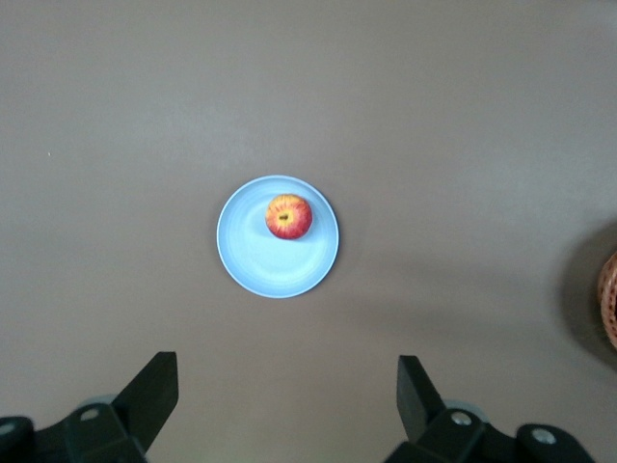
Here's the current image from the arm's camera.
end effector lateral offset to the apple at (287,214) (centimetres; count left as positive): 3
axial distance tip to the apple at (287,214) (centimetres): 41
Tool tip up/down in camera frame to the apple at (287,214): up
